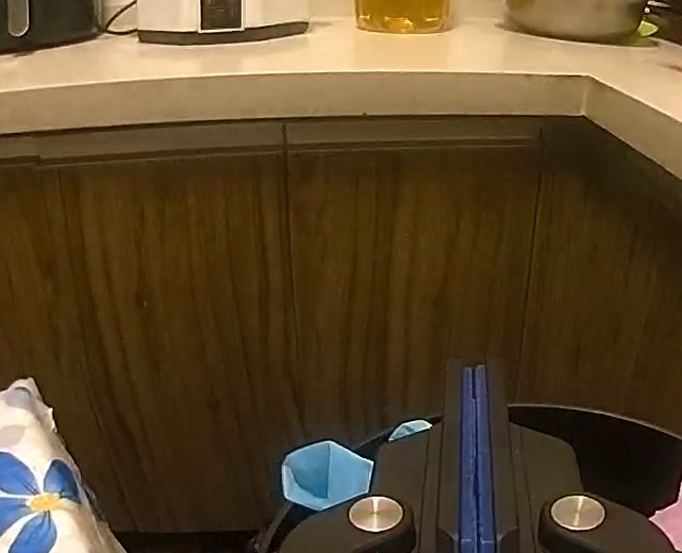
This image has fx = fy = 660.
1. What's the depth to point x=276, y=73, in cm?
65.9 centimeters
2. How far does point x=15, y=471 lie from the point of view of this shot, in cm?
37.9 centimeters
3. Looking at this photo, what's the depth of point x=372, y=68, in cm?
67.3 centimeters
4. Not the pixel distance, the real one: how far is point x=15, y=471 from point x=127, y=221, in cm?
40.5 centimeters
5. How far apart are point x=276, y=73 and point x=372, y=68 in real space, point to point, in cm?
10.3 centimeters
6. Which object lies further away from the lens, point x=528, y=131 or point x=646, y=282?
point x=528, y=131
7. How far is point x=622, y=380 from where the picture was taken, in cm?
68.8 centimeters
